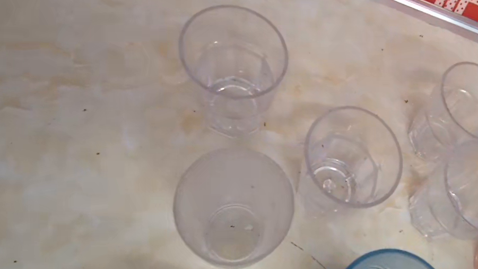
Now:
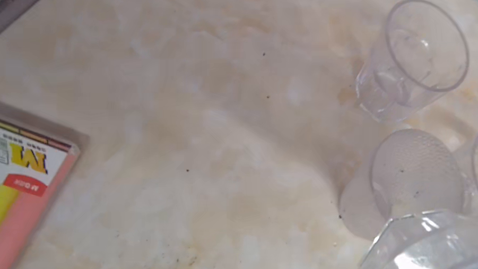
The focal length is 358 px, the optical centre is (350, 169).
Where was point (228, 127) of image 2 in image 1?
[57, 200]
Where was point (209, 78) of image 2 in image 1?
[23, 156]
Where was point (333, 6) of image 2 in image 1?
[160, 34]
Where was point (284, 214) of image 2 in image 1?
out of view
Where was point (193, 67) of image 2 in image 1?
[2, 150]
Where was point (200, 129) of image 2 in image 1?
[23, 213]
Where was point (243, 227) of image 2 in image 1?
out of view
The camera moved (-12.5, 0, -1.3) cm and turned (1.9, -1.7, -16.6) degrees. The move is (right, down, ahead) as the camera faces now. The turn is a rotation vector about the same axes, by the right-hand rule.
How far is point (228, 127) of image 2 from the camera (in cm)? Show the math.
In image 1: (57, 200)
Lens distortion: small
Corrected for the turn = (57, 200) rotated by (-1.9, 1.7, 16.6) degrees = (76, 129)
Disparity in x = 76 - 228 = -152 px
Pixels from centre = 76 - 350 = -274 px
Depth = (focal length * move right - pixels from centre * move ahead) / disparity = (358 * (-12.5) - (-274) * (-1.3)) / (-152) = (-4475 - 356.2) / (-152) = -4831.2 / (-152) = 31.8 cm
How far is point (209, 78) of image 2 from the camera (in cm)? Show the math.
In image 1: (23, 156)
Lens distortion: small, but non-square pixels can throw off triangulation
Estimated depth ≈ 32.1 cm
